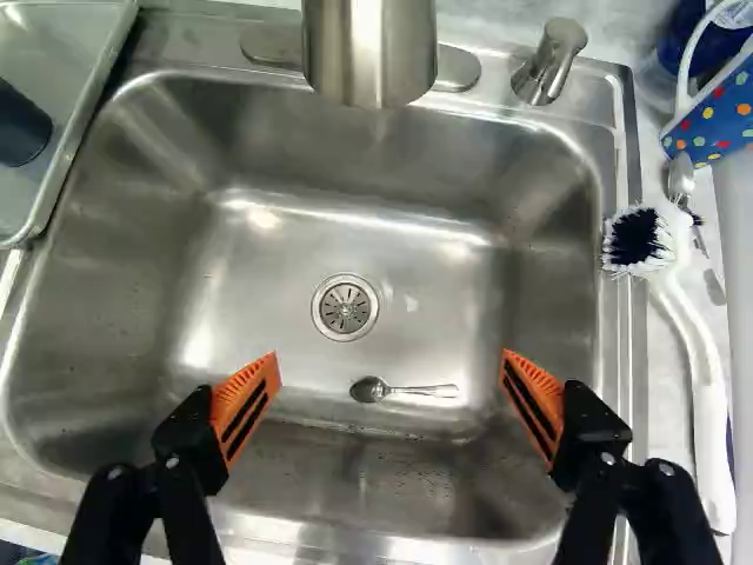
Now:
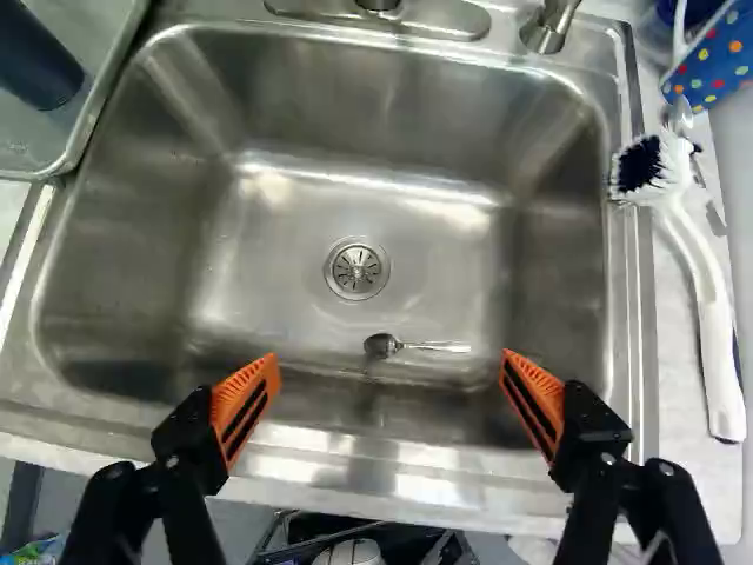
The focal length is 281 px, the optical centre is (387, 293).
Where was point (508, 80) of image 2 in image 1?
[500, 131]
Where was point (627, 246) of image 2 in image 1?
[620, 318]
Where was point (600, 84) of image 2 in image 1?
[596, 138]
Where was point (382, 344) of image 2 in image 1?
[370, 389]
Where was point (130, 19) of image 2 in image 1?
[100, 67]
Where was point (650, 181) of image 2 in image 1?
[645, 260]
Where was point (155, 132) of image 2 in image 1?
[133, 178]
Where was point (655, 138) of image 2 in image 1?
[653, 211]
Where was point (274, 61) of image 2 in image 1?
[256, 107]
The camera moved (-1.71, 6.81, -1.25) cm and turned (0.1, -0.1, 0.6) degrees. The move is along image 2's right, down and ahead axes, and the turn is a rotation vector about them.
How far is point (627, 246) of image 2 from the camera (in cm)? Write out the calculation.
In image 1: (620, 318)
Lens distortion: small
With the camera's turn undone = (620, 318) rotated by (-0.1, 0.1, -0.6) degrees = (621, 316)
Shift in y = 316 − 246 = 70 px
Pixels from centre = 316 − 293 = 23 px
Depth = (focal length × move down − pixels from centre × move ahead) / shift = (281 × 6.81 − 23 × (-1.25)) / 70 = (1913.61 − (-28.75)) / 70 = 1942.36 / 70 = 27.7 cm
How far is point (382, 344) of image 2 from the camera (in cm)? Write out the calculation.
In image 1: (370, 389)
Lens distortion: small
With the camera's turn undone = (370, 389) rotated by (-0.1, 0.1, -0.6) degrees = (371, 390)
Shift in y = 390 − 344 = 46 px
Pixels from centre = 390 − 293 = 97 px
Depth = (focal length × move down − pixels from centre × move ahead) / shift = (281 × 6.81 − 97 × (-1.25)) / 46 = (1913.61 − (-121.25)) / 46 = 2034.86 / 46 = 44.2 cm
